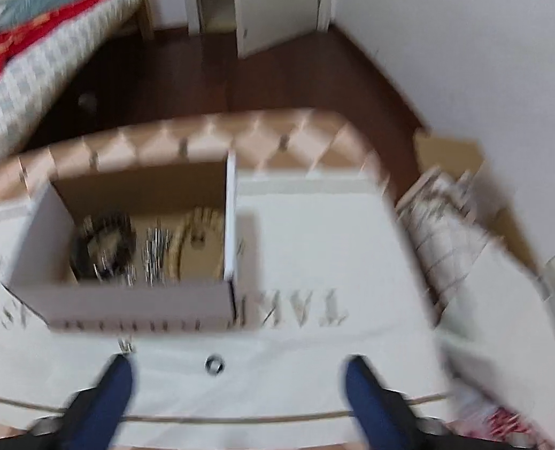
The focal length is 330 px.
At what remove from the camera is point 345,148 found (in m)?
0.401

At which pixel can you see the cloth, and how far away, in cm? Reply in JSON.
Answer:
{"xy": [321, 257], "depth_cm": 29.7}

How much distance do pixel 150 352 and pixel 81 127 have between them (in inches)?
52.58

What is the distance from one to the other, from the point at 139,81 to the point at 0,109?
3.519 feet

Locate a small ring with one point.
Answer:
(214,365)

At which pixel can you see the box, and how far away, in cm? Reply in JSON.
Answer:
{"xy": [133, 301], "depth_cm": 21.5}

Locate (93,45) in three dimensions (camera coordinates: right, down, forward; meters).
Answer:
(-0.604, -0.659, 0.899)

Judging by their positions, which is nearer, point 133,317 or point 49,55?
point 133,317

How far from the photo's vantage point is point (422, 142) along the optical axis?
79.1 centimetres

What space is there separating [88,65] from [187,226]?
2026 mm

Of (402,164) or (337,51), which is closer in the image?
(402,164)

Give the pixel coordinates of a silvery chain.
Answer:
(155, 251)

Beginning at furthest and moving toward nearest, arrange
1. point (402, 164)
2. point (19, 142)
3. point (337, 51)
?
point (337, 51) > point (402, 164) > point (19, 142)

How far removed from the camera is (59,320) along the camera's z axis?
23.3cm

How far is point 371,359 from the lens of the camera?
239 millimetres

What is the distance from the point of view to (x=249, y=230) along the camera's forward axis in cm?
31.2

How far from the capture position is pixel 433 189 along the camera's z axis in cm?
70.6

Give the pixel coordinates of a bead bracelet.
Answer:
[195, 241]

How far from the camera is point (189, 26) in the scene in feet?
6.241

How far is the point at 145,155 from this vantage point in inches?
14.93

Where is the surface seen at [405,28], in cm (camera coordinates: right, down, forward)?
(55.5, -84.6, 114.0)

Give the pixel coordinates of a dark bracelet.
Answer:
(104,242)

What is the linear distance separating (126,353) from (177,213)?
0.479 feet
